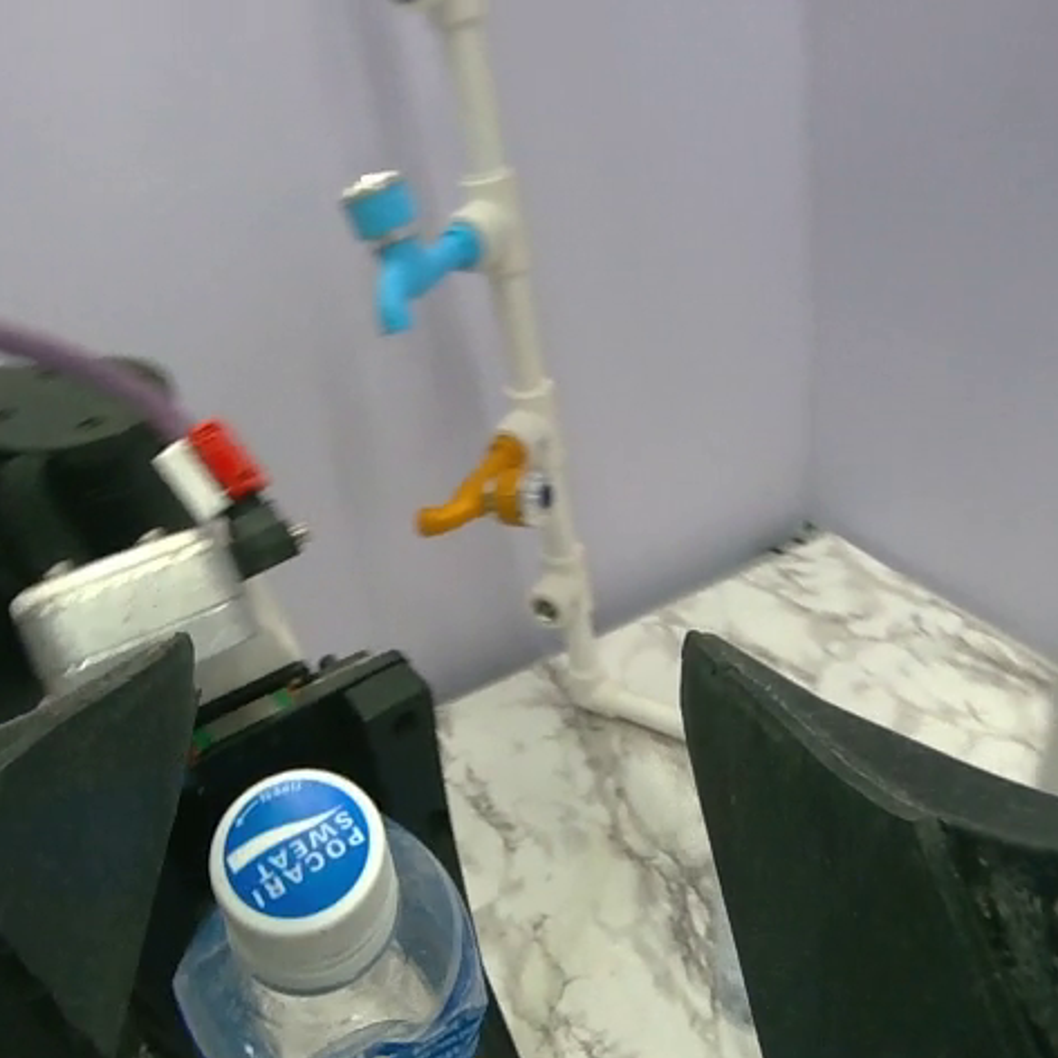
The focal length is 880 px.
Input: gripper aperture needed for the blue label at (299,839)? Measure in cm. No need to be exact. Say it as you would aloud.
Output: two centimetres
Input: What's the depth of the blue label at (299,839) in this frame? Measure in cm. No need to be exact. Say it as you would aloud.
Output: fourteen centimetres
